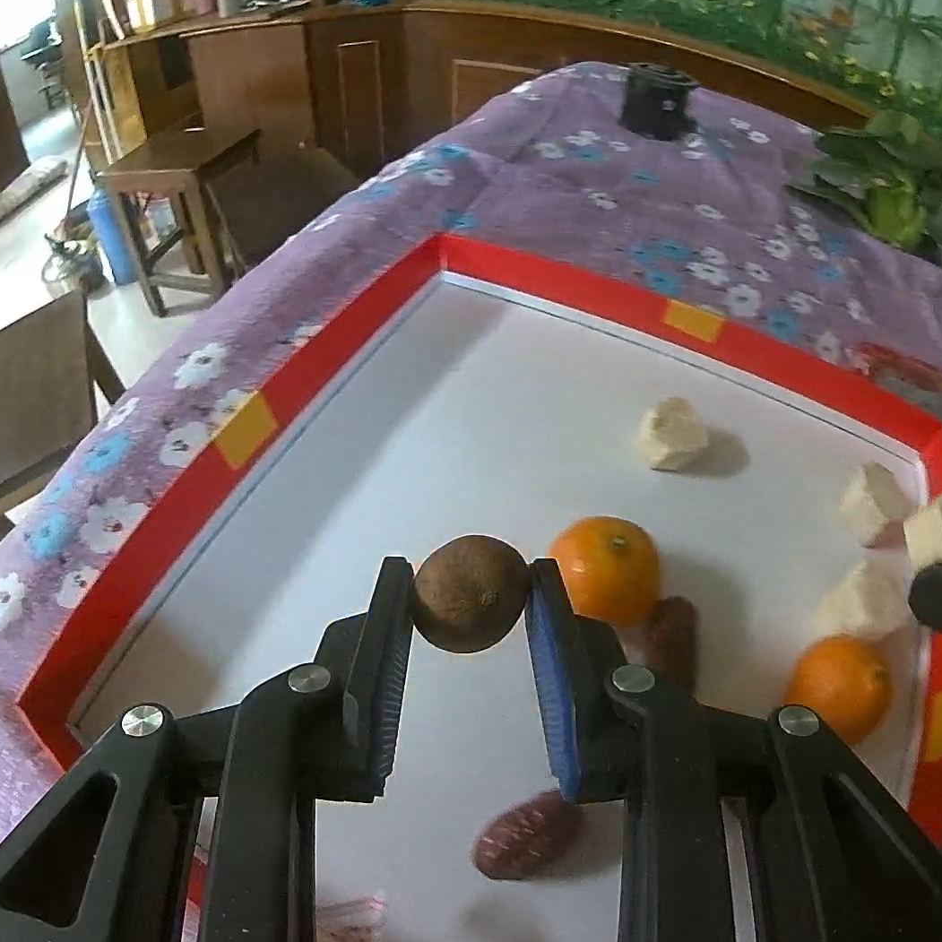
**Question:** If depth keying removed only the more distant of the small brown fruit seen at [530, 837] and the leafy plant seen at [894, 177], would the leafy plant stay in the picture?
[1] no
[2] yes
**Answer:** 1

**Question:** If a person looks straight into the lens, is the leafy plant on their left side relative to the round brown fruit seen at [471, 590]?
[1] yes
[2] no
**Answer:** 1

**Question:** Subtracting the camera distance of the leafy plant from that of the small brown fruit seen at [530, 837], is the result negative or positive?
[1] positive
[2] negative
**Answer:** 2

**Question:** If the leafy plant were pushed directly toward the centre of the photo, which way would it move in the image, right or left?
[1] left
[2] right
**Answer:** 1

